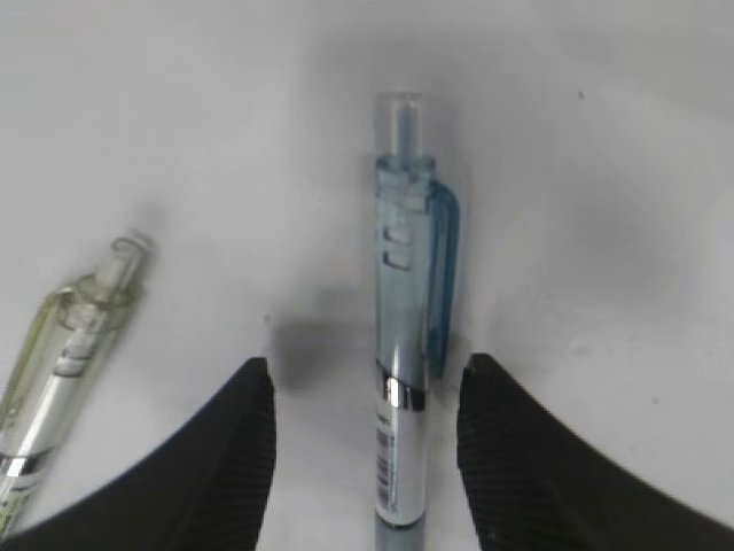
How much jaw opening does the blue-grey pen at pixel 416,207 require, in centimeters?

Somewhere near 1.6 cm.

distance from camera to the blue-grey pen at pixel 416,207, in centimeters?

10.2 cm from the camera.

